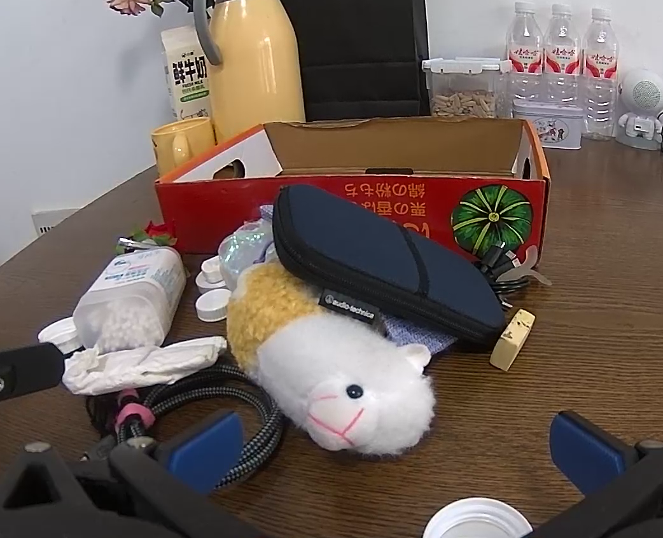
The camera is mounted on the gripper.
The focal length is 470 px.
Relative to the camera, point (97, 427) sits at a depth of 24 cm.
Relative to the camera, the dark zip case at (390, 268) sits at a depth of 22 cm.
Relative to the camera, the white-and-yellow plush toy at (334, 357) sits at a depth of 19 cm.
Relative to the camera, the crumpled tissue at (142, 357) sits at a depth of 25 cm.
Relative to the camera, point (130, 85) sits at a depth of 97 cm.
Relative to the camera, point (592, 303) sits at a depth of 28 cm.
